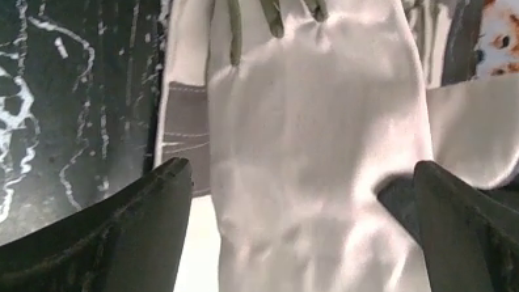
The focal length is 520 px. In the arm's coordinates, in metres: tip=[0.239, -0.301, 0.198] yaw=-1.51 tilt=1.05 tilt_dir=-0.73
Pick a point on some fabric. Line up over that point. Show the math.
Fabric: at (319, 114)
Where the gripper would land: (29, 95)
Offset right in the picture ≈ 0.063 m
Offset up in the picture ≈ 0.000 m
Picture right, in the arm's axes = (cos(yaw), sin(yaw)) = (cos(-1.51), sin(-1.51)) = (0.061, -0.998)
Picture up, in the arm's axes = (-sin(yaw), cos(yaw)) = (0.998, 0.061)
Move = offset right × picture right + offset up × picture up = 0.063 × (0.061, -0.998) + 0.000 × (0.998, 0.061) = (0.004, -0.063) m
New position = tip + move = (0.239, -0.301) + (0.004, -0.063) = (0.243, -0.364) m
Length of the move = √(0.004² + (-0.063)²) = 0.063 m
Lined up before the move (within 0.02 m)? 0.063 ≥ 0.02, so no
